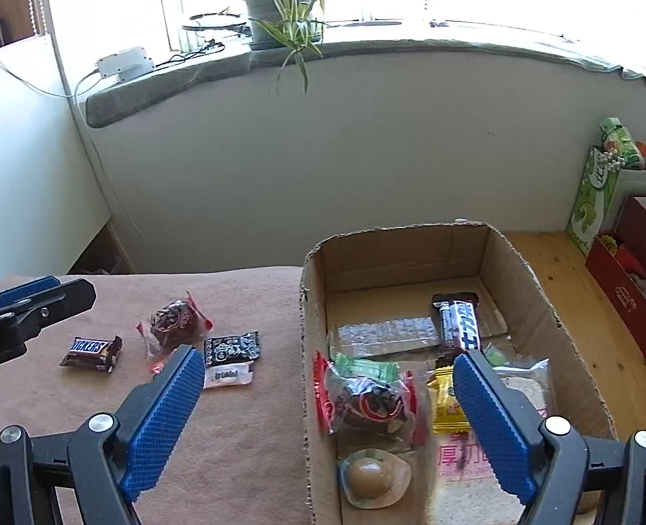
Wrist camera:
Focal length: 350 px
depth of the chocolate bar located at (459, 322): 257 mm
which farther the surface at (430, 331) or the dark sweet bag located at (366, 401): the surface at (430, 331)
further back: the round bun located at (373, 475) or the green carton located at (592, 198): the green carton
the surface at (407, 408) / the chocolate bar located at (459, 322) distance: 83 mm
